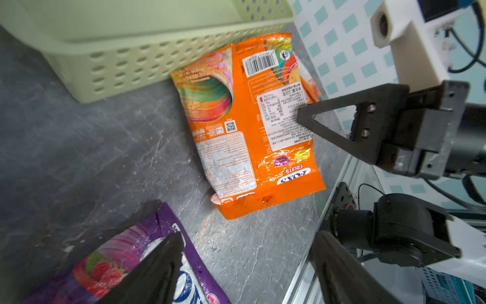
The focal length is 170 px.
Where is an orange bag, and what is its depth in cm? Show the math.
Location: (240, 89)
Edge pixels: (228, 45), (278, 203)
Size in the image = √((278 − 228)² + (203 − 45)²) = 166 px
Real size ≈ 17.2 cm
Depth = focal length × real size ÷ size in the image = 170 × 17.2 ÷ 166 = 17.6 cm
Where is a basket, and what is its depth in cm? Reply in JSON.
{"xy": [112, 46], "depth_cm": 10.5}
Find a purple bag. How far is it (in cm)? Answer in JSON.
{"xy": [83, 284], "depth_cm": 11.4}
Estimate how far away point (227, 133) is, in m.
0.18
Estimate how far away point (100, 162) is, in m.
0.15
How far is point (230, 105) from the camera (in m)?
0.18
